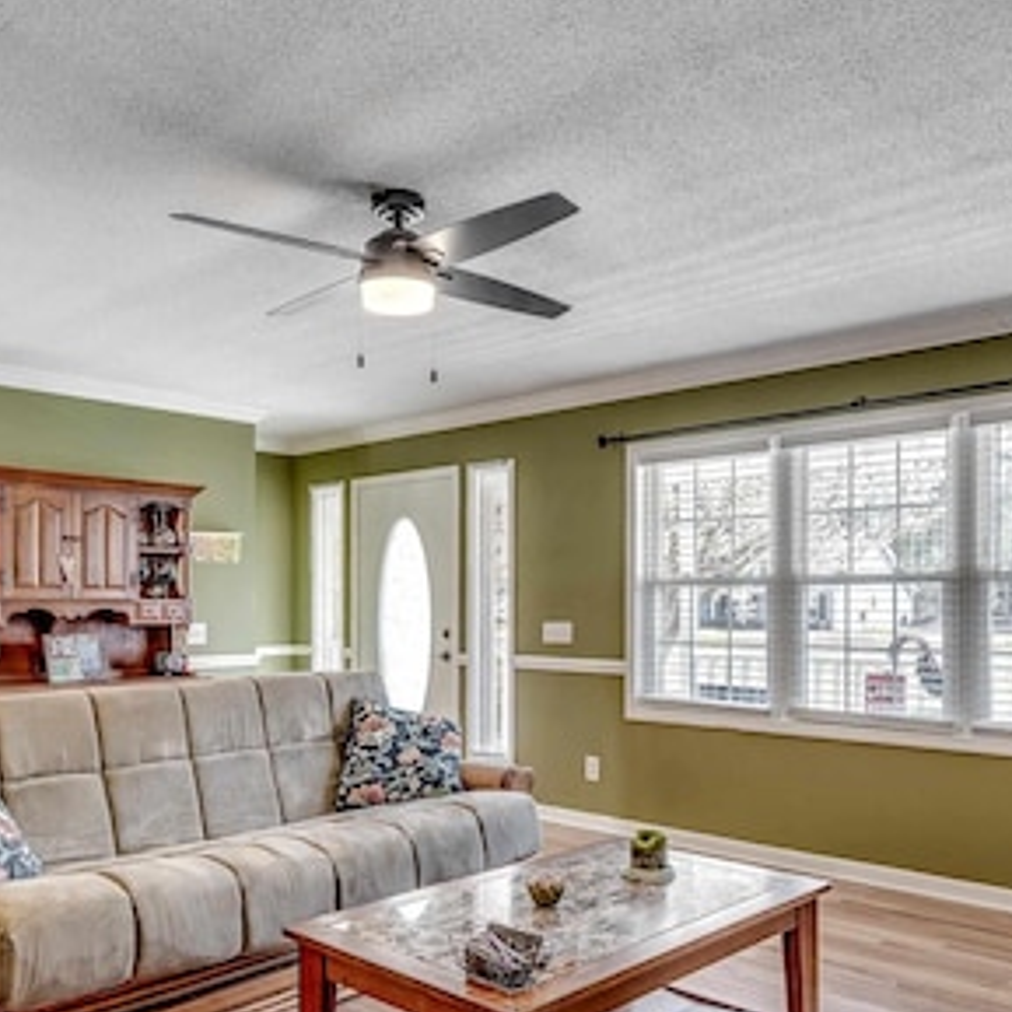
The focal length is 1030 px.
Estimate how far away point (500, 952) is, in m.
2.093
